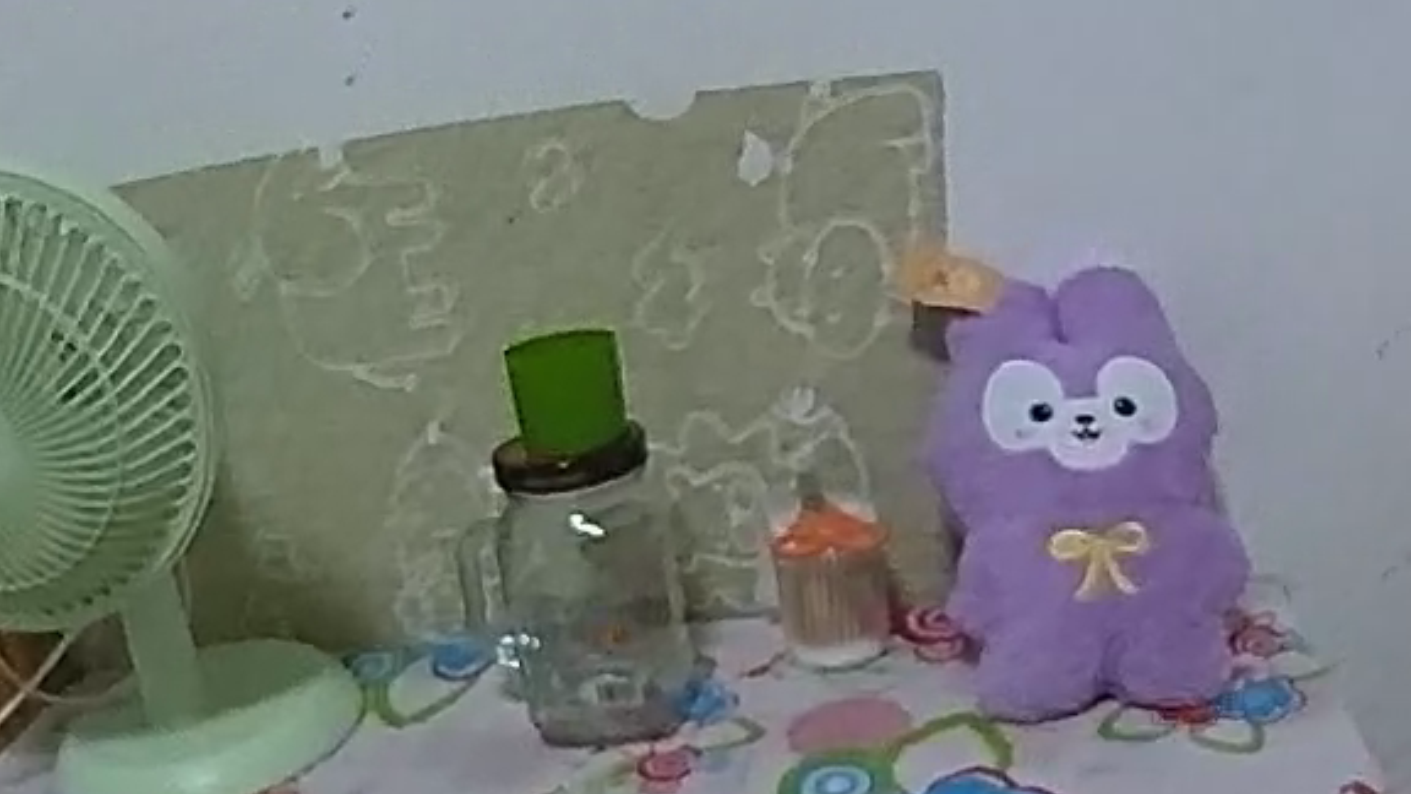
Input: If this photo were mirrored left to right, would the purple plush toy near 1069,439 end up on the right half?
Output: no
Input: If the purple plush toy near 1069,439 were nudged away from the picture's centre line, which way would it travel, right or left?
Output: right
